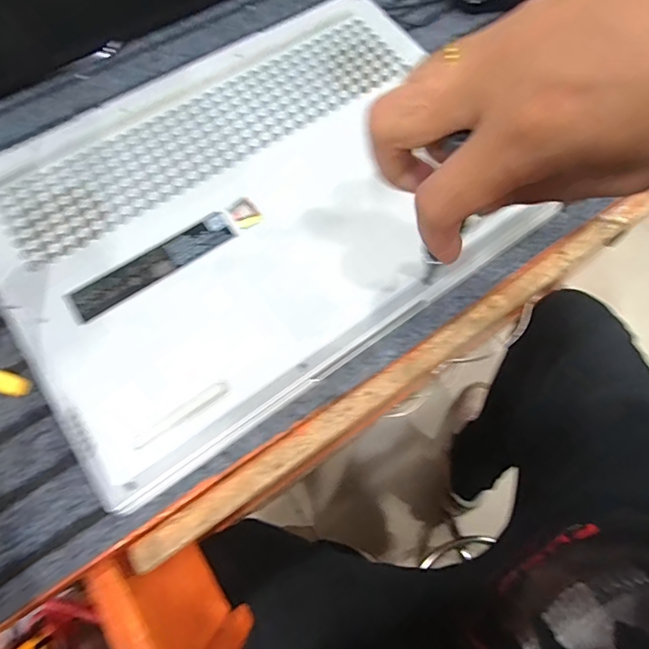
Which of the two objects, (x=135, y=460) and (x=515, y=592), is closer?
(x=135, y=460)

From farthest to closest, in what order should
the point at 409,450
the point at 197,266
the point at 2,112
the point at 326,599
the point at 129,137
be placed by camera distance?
the point at 409,450 → the point at 326,599 → the point at 2,112 → the point at 129,137 → the point at 197,266

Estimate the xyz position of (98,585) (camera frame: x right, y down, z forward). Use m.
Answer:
(-0.131, 0.150, 0.272)

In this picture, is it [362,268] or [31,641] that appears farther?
[31,641]

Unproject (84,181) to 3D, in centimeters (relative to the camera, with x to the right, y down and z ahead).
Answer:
(-16.5, -9.9, 30.1)

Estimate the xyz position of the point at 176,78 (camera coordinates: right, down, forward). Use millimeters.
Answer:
(-114, -190, 333)

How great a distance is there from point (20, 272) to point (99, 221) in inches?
2.23

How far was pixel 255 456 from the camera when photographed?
0.280 m

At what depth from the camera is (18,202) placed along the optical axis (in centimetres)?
29.5

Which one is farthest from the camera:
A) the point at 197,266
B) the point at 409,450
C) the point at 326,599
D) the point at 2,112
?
the point at 409,450

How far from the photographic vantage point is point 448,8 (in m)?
0.390

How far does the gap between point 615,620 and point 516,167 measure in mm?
303

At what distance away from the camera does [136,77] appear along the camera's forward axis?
365 mm

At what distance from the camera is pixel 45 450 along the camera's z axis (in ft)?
0.902

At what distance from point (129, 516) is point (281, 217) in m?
0.202

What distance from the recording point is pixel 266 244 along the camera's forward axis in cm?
29.2

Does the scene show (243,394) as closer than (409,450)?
Yes

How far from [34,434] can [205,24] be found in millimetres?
361

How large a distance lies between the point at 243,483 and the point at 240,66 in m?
0.303

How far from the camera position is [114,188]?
0.301m

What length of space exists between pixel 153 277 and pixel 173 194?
6.2 cm

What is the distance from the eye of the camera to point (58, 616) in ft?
1.113

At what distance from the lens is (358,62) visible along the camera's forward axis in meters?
0.342
